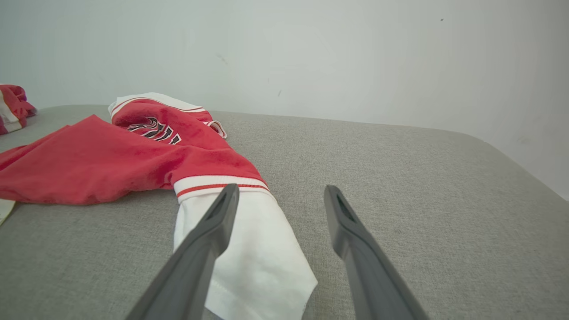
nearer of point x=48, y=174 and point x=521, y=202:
point x=48, y=174
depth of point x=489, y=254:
187 mm
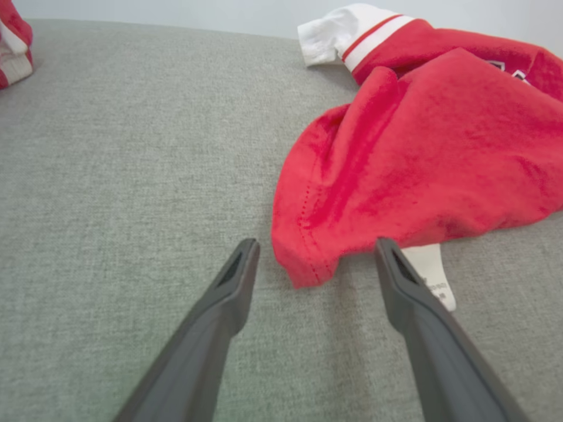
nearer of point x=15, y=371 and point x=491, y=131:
point x=15, y=371
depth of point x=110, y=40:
209 mm
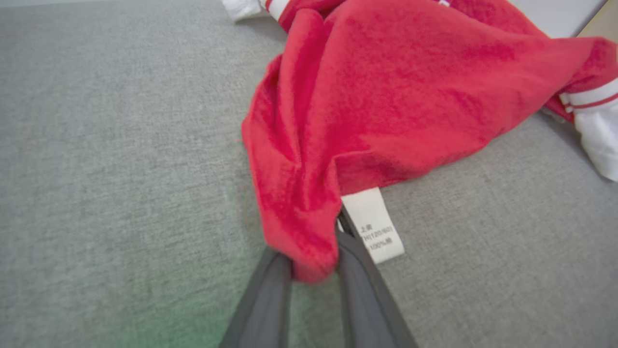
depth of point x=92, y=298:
73 mm
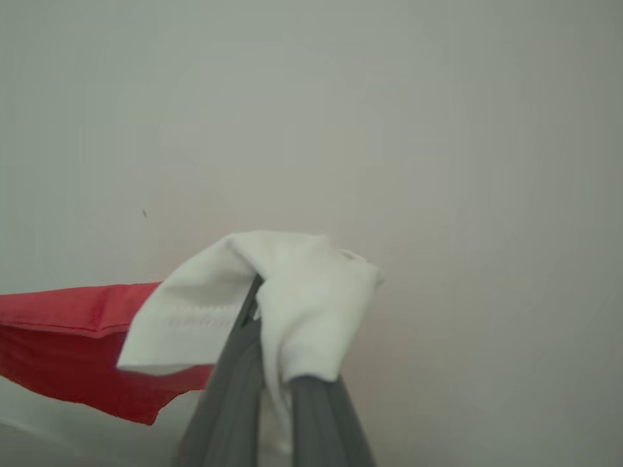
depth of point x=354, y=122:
363 mm
